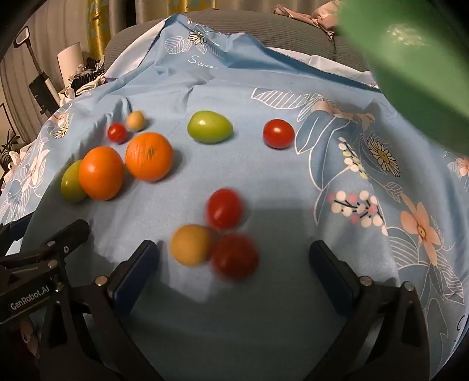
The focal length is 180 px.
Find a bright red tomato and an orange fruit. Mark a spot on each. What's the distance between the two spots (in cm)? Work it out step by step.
Bright red tomato: pixel (225, 204), depth: about 12.0 cm
Orange fruit: pixel (101, 168), depth: about 11.6 cm
Offset in the image plane: about 10.5 cm
Depth offset = 12.0 - 11.6 = 0.4 cm
Distance = sqrt(offset in the image plane^2 + depth offset^2) = sqrt(10.5^2 + 0.4^2) = 10.5 cm
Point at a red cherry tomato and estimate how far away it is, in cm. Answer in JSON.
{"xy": [279, 134], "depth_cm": 16.3}
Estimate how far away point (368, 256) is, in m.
0.086
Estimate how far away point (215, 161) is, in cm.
17.7
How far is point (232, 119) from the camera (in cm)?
21.6
